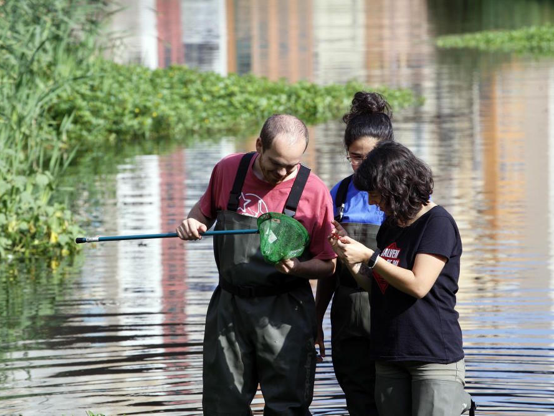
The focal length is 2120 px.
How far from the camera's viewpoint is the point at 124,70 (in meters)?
37.9

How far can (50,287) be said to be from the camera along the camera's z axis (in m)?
16.5

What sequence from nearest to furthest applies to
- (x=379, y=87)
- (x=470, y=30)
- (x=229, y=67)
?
1. (x=379, y=87)
2. (x=229, y=67)
3. (x=470, y=30)

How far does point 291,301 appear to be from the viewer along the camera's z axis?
868 centimetres

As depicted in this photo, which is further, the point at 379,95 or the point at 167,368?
the point at 167,368

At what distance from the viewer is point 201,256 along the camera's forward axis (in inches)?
720

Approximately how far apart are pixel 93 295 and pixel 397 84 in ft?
92.9

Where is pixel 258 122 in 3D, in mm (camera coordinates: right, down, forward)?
(-298, -1406, 34908)

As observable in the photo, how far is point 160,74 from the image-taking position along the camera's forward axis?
39449 millimetres

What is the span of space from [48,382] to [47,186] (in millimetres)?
7347

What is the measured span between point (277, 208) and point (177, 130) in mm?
24971

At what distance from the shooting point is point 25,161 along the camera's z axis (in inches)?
923

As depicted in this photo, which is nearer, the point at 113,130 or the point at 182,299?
the point at 182,299

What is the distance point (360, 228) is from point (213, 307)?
0.70 metres

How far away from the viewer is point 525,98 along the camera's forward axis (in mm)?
37415

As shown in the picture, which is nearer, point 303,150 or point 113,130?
point 303,150

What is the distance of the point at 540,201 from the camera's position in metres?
21.6

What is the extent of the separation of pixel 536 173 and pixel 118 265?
7865mm

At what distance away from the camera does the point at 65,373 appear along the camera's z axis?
1240cm

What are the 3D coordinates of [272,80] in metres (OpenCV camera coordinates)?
(-0.11, -2.88, 47.97)

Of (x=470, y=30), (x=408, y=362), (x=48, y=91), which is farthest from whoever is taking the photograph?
(x=470, y=30)

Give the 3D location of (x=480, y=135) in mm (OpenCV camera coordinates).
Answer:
(2936, -1054, 30626)

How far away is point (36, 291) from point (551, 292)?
3.95 meters
